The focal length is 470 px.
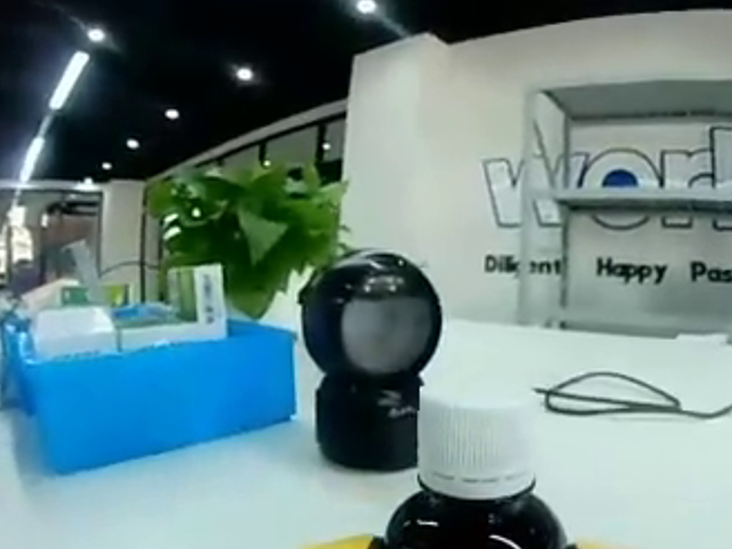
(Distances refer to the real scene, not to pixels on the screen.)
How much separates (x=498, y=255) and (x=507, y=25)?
1.595 meters

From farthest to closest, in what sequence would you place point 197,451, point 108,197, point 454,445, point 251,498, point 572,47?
point 108,197
point 572,47
point 197,451
point 251,498
point 454,445

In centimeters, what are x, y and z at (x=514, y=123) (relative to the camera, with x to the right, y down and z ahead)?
(89.3, -97.3, 278.7)

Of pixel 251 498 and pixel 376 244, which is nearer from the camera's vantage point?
pixel 251 498

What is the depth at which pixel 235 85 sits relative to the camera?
14.861ft

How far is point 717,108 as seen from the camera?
1.811 m

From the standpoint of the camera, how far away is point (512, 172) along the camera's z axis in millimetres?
2788

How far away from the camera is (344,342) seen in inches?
11.27

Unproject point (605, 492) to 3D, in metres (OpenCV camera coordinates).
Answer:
(0.133, 0.126, 0.224)

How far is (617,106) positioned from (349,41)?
7.630ft

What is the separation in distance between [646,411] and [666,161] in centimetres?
234.5

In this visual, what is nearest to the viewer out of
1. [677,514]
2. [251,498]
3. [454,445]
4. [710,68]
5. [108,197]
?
[454,445]

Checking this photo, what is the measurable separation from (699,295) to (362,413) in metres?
2.413

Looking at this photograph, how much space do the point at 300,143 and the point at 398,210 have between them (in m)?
2.134

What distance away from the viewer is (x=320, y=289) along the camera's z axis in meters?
0.301

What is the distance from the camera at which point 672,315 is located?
82.41 inches

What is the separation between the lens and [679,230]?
208.0 cm

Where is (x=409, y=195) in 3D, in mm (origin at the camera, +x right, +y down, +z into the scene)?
(280, -530, 3140)

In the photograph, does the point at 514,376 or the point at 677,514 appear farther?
the point at 514,376

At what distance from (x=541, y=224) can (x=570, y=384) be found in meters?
2.313

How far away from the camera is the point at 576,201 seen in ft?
7.233

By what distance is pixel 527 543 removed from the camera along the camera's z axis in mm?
83

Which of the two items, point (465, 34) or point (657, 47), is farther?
point (465, 34)
